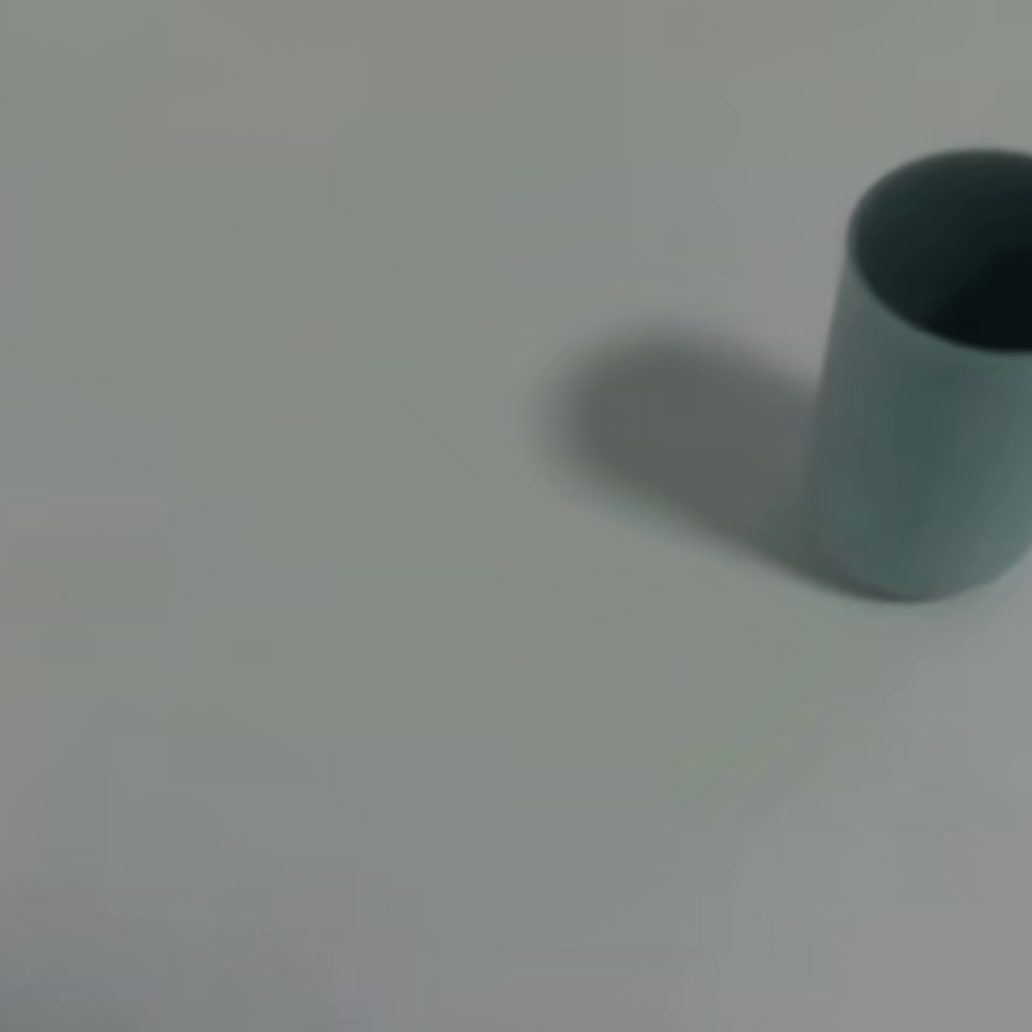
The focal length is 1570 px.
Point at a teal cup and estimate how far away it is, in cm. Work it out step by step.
Location: (999, 278)
Endpoints: (940, 594), (1021, 155)
Span in the image = √((1021 − 940)² + (594 − 155)²) = 446 px
Physical span ≈ 11.1 cm
Distance from the camera = focal length × physical span / span in the image = 1570 × 11.1 / 446 = 39.1 cm
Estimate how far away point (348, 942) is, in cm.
36.3
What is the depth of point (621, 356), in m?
0.47
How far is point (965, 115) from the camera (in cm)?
54.1
